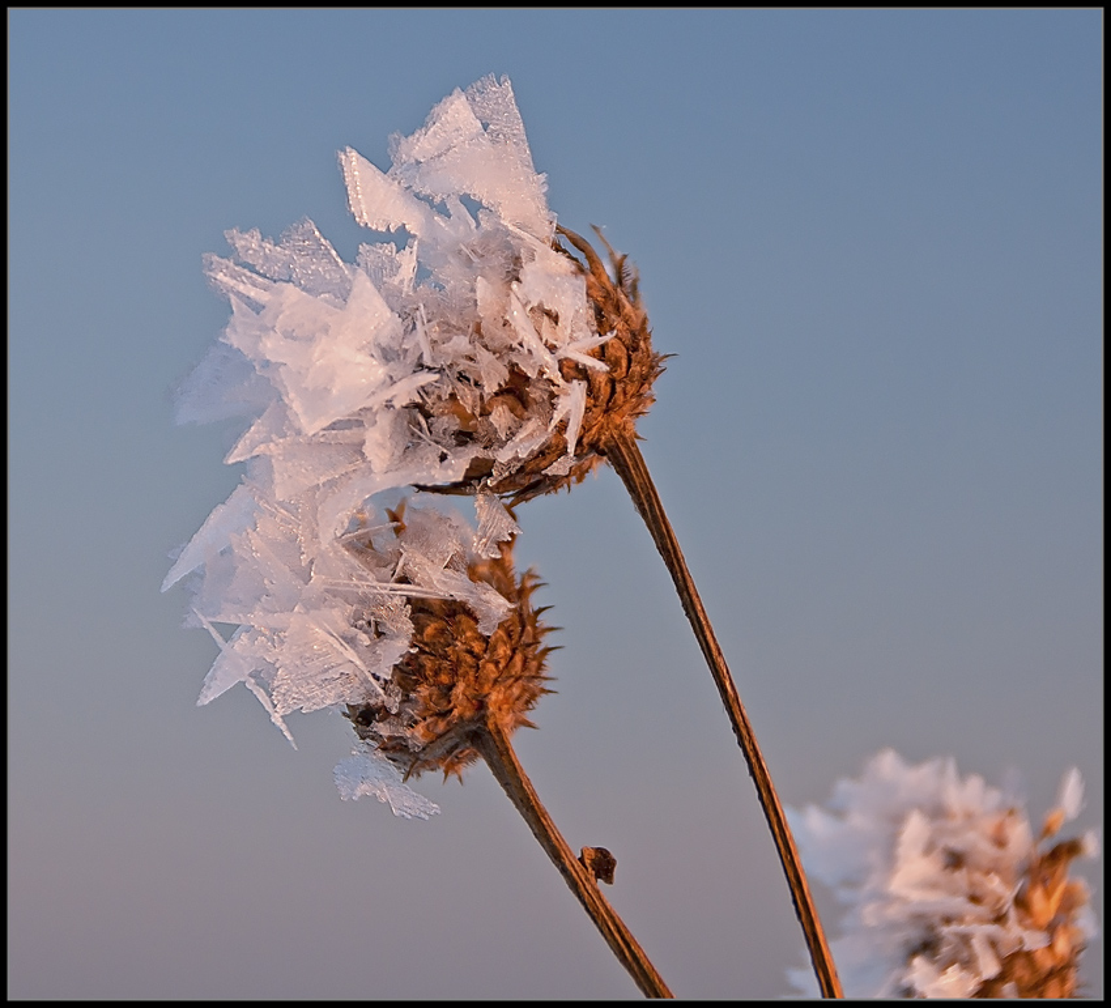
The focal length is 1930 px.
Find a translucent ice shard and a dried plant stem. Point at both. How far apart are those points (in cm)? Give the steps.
Translucent ice shard: pixel (381, 785), depth ≈ 15.5 cm
Dried plant stem: pixel (727, 688), depth ≈ 14.9 cm
Difference in the image plane ≈ 2.8 cm
Depth difference = 15.5 - 14.9 = 0.6 cm
Distance = √(difference in the image plane² + depth difference²) = √(2.8² + 0.6²) = 2.9 cm
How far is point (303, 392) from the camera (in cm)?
13.6
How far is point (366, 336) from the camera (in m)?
0.138
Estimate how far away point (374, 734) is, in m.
0.153
